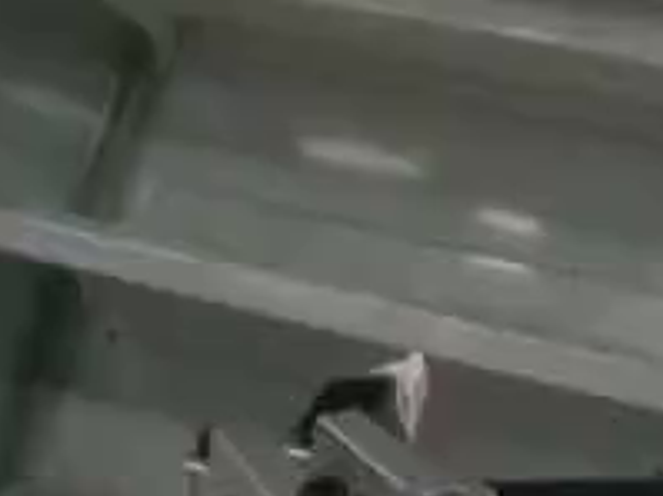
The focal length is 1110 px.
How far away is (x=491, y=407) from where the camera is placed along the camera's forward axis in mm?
1475

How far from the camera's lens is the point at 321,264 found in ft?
5.246

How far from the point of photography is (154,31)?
5.539 feet

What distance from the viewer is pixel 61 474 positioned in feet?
5.525

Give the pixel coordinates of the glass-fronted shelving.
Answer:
[381,21]

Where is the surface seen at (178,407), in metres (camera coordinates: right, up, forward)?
(-0.196, -0.215, 1.635)

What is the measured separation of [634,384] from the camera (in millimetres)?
1049

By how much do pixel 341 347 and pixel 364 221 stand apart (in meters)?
0.176

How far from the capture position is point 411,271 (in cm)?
155.3

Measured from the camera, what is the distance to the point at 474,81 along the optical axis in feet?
4.992

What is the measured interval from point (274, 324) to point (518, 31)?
61.3 centimetres

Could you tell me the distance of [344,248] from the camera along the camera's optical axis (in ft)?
5.218

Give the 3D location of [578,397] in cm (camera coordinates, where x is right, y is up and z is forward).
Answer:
(31.9, -19.7, 143.2)

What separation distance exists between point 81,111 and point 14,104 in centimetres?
13.2

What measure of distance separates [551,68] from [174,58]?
2.154 feet
